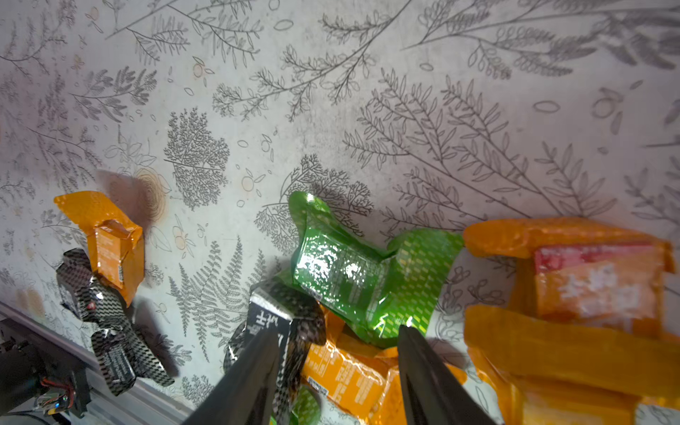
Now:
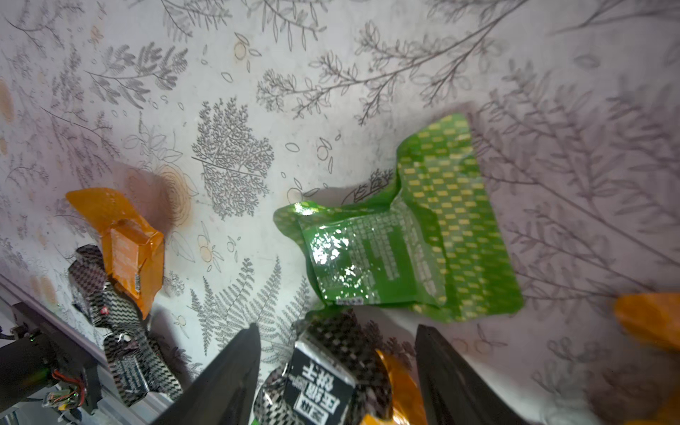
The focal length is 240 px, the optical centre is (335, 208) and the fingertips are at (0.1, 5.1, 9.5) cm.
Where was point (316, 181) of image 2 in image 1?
[263, 169]
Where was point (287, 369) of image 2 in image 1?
[246, 322]
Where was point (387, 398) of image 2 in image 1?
[318, 328]
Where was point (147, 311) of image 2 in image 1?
[131, 301]
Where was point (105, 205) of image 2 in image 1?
[89, 207]
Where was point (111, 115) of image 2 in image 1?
[93, 130]
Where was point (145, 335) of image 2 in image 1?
[130, 324]
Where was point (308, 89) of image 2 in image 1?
[251, 97]
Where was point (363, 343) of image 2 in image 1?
[303, 293]
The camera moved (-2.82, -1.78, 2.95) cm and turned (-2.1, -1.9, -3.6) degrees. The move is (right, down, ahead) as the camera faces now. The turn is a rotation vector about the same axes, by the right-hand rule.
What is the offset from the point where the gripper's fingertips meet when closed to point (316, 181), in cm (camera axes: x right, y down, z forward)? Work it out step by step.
Match in image 1: (263, 169)
Lens distortion: small
With the camera's turn undone = (263, 169) rotated by (2.1, 1.9, 3.6) degrees = (274, 156)
Parallax in x = 274 - 316 = -42 px
Pixels from centre = 274 - 335 = -61 px
Depth = (focal length × move right - pixels from centre × move ahead) / parallax = (240 × (-2.82) - (-61) × 2.95) / (-42) = (-676.8 - (-179.95)) / (-42) = -496.85 / (-42) = 11.8 cm
Right of the camera = (x - centre x) × depth / focal length = (316 - 335) × 11.8 / 240 = -0.9 cm
Down from the camera = (y - centre y) × depth / focal length = (181 - 208) × 11.8 / 240 = -1.3 cm
From the fingertips = (right, down, depth) - fingertips = (-0.9, -1.3, 11.8) - (0.1, 5.1, 9.5) = (-1.0, -6.4, 2.3) cm
Between the fingers? no
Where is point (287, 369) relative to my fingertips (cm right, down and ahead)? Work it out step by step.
Match in image 1: (246, 322)
Lens distortion: small
With the camera's turn undone = (246, 322) rotated by (2.1, 1.9, 3.6) degrees = (250, 305)
Parallax in y = 305 - 369 = -64 px
Pixels from centre = 305 - 208 = 97 px
Depth = (focal length × move down - pixels from centre × move ahead) / parallax = (240 × (-1.78) - 97 × 2.95) / (-64) = (-427.2 - 286.15) / (-64) = -713.35 / (-64) = 11.1 cm
Right of the camera ≈ -2.2 cm
Down from the camera ≈ 7.0 cm
From the fingertips = (right, down, depth) - fingertips = (-2.2, 7.0, 11.1) - (0.1, 5.1, 9.5) = (-2.3, 1.9, 1.6) cm
Between the fingers? no
